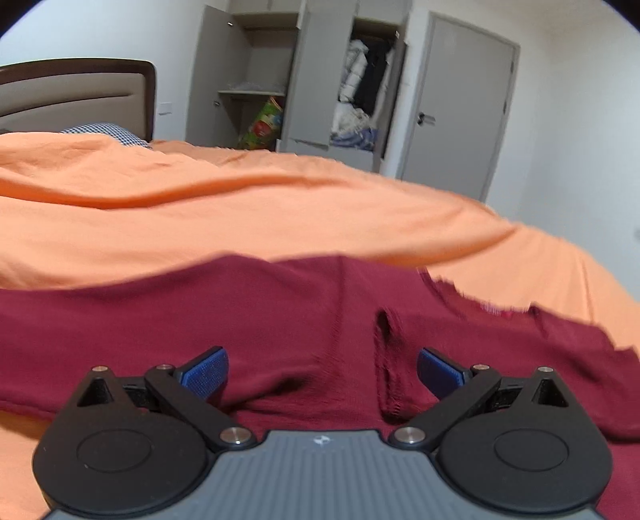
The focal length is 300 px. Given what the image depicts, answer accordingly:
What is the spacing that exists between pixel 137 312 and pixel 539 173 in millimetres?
2883

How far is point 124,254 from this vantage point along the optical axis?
245 millimetres

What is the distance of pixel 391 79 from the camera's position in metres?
2.12

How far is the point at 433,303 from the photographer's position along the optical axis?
0.836ft

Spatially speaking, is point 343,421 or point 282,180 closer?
point 343,421

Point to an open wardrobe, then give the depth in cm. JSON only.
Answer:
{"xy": [303, 80], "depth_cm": 220.7}

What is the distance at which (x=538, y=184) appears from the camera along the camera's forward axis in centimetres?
204.4

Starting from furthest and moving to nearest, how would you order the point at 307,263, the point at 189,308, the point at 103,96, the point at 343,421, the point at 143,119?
the point at 143,119 > the point at 103,96 > the point at 307,263 > the point at 189,308 > the point at 343,421

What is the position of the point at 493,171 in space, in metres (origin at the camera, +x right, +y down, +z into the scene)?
(1.556, -0.975, 2.325)

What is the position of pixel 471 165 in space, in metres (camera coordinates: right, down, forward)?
(1.339, -1.014, 2.351)

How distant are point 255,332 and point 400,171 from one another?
2.62m

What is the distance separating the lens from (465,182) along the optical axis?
2435mm

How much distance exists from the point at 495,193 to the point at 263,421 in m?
2.93

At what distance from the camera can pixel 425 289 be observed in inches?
10.76

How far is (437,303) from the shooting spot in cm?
25.8

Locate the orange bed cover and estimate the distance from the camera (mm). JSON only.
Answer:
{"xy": [199, 216], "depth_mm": 358}

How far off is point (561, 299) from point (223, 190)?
0.56 metres

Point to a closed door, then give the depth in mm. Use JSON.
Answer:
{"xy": [459, 104], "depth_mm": 2105}

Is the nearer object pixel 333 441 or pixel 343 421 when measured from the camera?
pixel 333 441

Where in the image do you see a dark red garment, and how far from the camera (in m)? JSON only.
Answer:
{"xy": [239, 320], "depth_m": 0.191}

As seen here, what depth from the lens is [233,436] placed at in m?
0.07

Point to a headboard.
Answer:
(76, 95)
